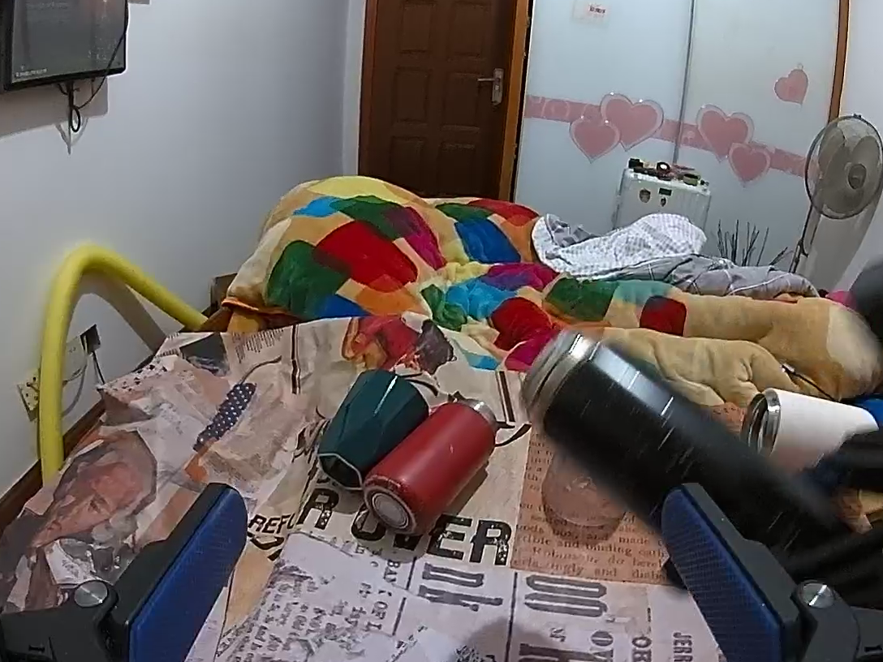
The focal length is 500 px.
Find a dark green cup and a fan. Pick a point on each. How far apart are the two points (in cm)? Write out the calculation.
Dark green cup: at (383, 407), depth ≈ 39.6 cm
Fan: at (848, 159), depth ≈ 133.6 cm
Difference in the image plane ≈ 170.7 cm
Depth difference = 133.6 − 39.6 = 94.0 cm
Total distance = √(difference in the image plane² + depth difference²) = √(170.7² + 94.0²) = 194.9 cm
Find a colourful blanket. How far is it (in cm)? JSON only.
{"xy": [347, 247], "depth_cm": 82.5}
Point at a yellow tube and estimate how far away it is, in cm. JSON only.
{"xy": [90, 257], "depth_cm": 103.1}
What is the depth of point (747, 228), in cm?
202.8
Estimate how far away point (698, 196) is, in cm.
172.8
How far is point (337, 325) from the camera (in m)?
0.713
